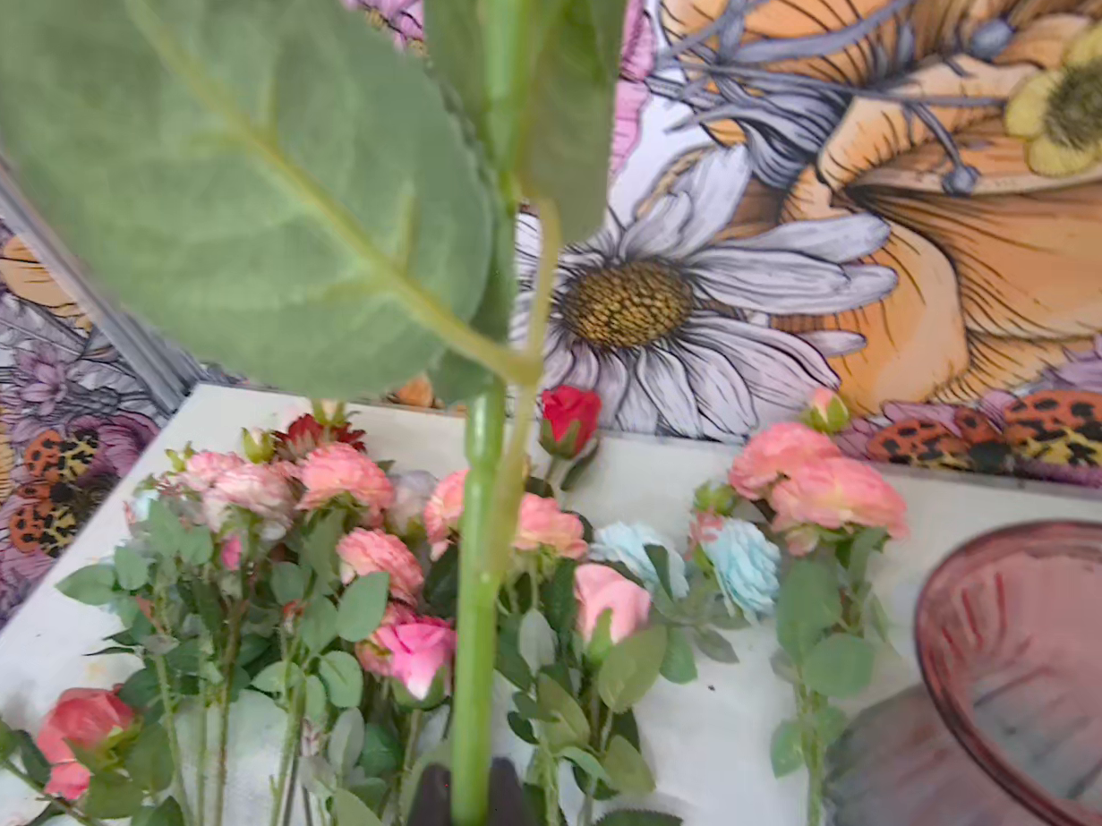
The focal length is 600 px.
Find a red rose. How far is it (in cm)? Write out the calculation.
Pixel: (571, 406)
Edge pixels: (571, 386), (571, 458)
Apparent size = 458 − 386 = 72 px
Physical size ≈ 6.0 cm
Distance = focal length × physical size ÷ apparent size = 600 × 6.0 ÷ 72 = 50.0 cm
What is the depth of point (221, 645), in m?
0.457
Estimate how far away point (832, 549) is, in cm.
39.1
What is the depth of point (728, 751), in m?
0.382
